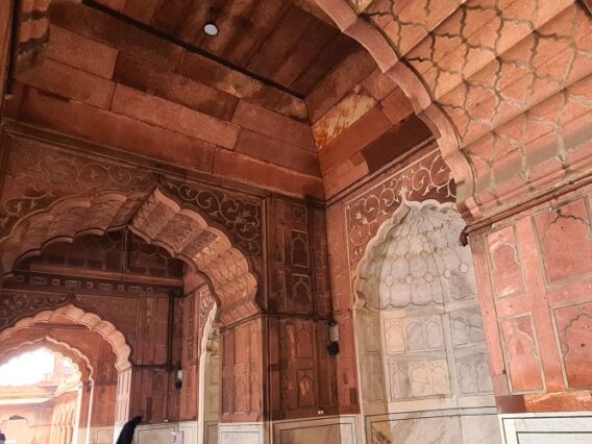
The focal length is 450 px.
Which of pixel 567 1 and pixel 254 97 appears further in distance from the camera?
pixel 254 97

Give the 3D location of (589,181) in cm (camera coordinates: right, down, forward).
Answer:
(233, -31, 337)

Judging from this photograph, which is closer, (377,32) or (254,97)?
(377,32)

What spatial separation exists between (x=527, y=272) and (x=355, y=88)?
408 cm

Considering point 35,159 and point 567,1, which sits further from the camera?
point 35,159

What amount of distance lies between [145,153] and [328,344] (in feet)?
12.2

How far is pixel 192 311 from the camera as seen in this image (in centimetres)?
1194

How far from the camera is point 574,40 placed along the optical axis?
3.45 m

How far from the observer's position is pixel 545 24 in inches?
139

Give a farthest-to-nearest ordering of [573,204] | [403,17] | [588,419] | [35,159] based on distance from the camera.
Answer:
[35,159], [403,17], [573,204], [588,419]

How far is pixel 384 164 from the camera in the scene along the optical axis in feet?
21.7

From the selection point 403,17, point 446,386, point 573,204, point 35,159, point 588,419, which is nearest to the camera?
point 588,419

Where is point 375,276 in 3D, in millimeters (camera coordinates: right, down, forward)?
(1278, 877, 6908)

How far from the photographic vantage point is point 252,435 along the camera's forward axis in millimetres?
6135

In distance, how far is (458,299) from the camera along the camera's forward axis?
23.7 ft

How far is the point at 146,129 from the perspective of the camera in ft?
21.2

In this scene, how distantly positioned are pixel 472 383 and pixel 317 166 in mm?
4344

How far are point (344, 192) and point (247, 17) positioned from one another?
9.08ft

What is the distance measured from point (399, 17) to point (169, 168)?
375 centimetres

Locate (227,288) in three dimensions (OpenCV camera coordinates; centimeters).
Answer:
(-104, 109, 732)

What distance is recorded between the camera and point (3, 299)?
10356 millimetres

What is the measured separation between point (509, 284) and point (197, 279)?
911 cm

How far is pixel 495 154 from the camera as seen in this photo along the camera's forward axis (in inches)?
162
